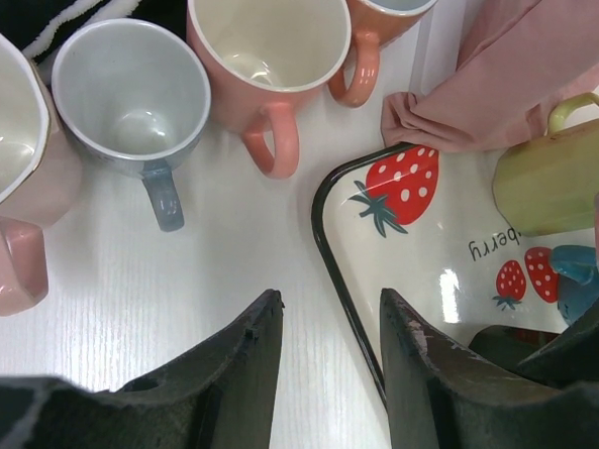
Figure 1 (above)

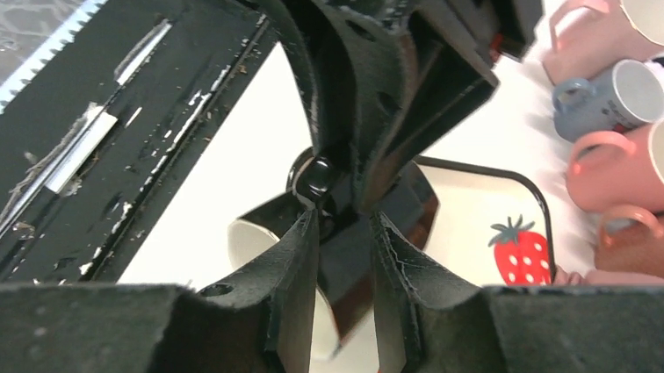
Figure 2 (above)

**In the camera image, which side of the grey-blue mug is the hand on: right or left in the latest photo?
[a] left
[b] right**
[a] left

